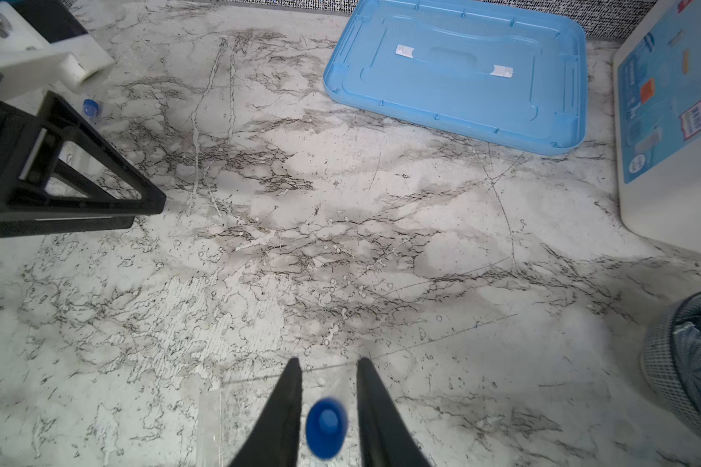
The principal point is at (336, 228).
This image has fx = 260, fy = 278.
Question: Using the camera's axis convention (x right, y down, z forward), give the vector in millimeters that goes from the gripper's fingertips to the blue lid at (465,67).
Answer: [197, -260, 280]

